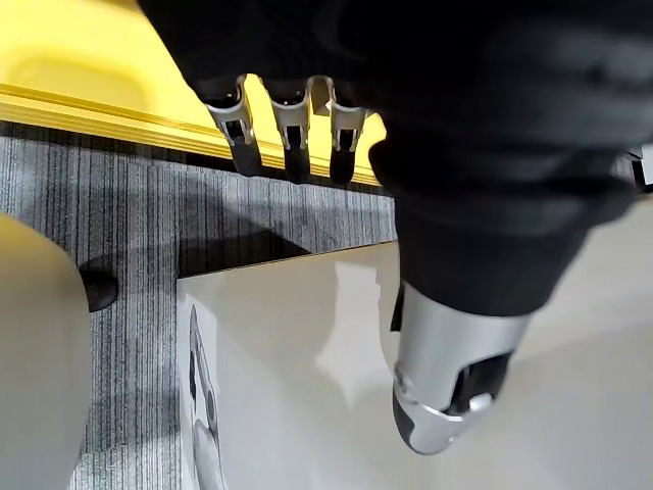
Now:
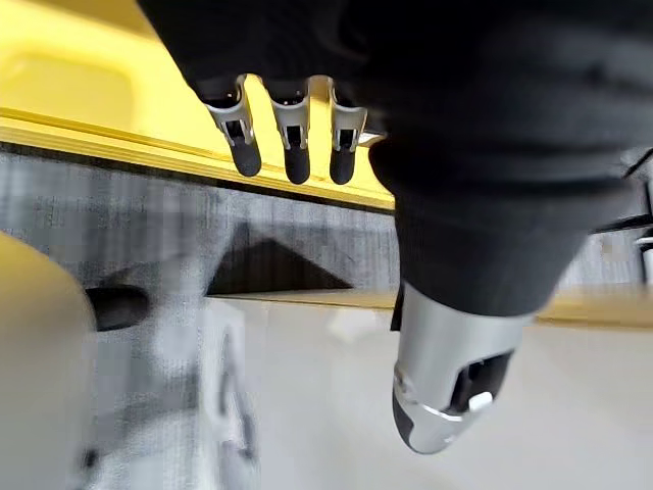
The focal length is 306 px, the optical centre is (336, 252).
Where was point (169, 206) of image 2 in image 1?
[137, 186]
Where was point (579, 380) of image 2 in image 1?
hidden
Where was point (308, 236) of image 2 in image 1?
[287, 216]
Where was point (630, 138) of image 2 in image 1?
on the gripper
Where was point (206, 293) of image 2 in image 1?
[178, 275]
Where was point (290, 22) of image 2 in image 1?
on the gripper
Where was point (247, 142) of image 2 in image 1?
on the gripper
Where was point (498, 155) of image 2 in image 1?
on the gripper
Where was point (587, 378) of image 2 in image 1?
hidden
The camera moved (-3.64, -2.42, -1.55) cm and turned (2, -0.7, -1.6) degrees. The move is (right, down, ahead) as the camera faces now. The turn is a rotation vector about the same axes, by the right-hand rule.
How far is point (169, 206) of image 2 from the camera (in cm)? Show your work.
Same point in image 1: (137, 186)
Lens distortion: small
Corrected for the turn = (137, 186) rotated by (-2, 0.7, 1.6) degrees = (145, 192)
Shift in x = 145 - 169 = -24 px
Pixels from centre = 145 - 336 = -191 px
Depth = (focal length * move right - pixels from centre * move ahead) / shift = (306 * (-3.64) - (-191) * (-1.55)) / (-24) = (-1113.84 - 296.05) / (-24) = -1409.89 / (-24) = 58.7 cm
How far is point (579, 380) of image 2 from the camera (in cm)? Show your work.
Same point in image 1: hidden, so can't triangulate
Depth by eye ~ 11.0 cm
